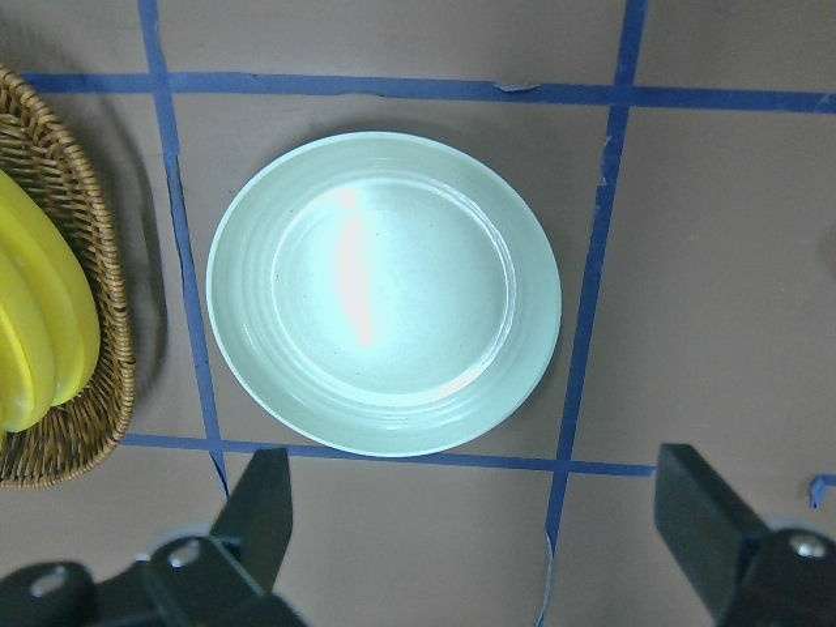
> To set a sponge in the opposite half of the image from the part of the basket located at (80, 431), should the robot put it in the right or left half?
right
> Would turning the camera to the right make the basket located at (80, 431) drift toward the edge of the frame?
yes
